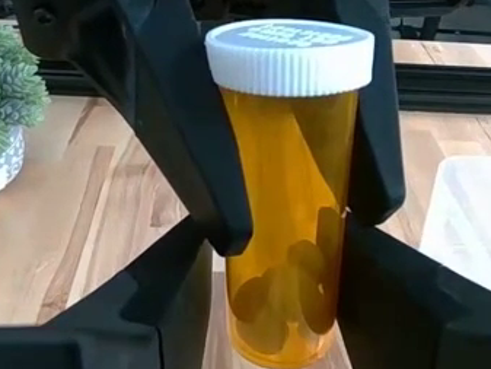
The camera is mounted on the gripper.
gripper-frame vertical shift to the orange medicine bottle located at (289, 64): Up: 43 mm.
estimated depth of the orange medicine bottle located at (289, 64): 67 mm.
